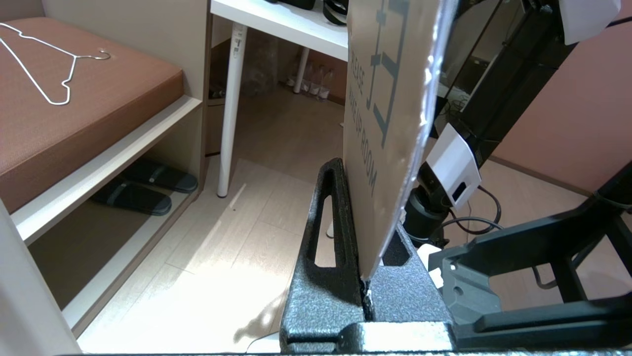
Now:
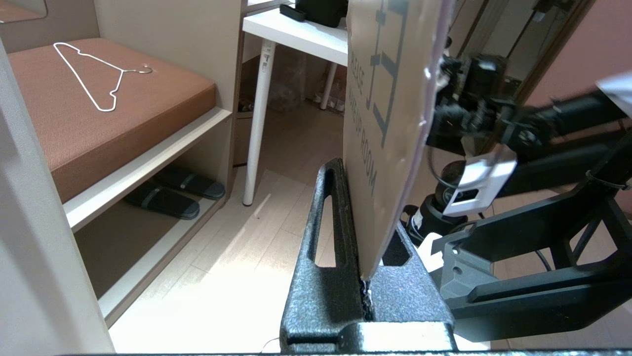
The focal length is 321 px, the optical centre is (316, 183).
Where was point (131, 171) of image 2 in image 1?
[93, 171]
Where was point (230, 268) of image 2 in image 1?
[207, 264]
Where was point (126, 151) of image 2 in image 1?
[86, 148]
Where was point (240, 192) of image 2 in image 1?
[213, 183]
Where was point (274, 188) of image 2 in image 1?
[250, 178]
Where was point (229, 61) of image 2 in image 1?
[197, 46]
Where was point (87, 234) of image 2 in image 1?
[47, 237]
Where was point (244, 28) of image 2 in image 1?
[212, 11]
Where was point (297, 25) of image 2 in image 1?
[270, 8]
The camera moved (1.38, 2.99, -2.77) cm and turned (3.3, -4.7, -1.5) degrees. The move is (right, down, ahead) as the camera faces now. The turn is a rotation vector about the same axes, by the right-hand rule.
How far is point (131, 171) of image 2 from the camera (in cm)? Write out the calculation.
Match in image 1: (93, 171)
Lens distortion: small
With the camera's turn undone = (93, 171) rotated by (-3.3, 4.7, 1.5) degrees = (130, 184)
Shift in y = 184 - 171 = 13 px
Pixels from centre = 184 - 183 = 1 px
Depth = (focal length · move down - pixels from centre · move ahead) / shift = (321 · 2.99 - 1 · (-2.77)) / 13 = (959.79 - (-2.77)) / 13 = 962.56 / 13 = 74.0 cm
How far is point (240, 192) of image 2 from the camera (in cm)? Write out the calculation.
Match in image 1: (213, 183)
Lens distortion: small
With the camera's turn undone = (213, 183) rotated by (-3.3, 4.7, 1.5) degrees = (241, 199)
Shift in y = 199 - 192 = 7 px, too small to triangulate
Depth by eye ≈ 136.3 cm
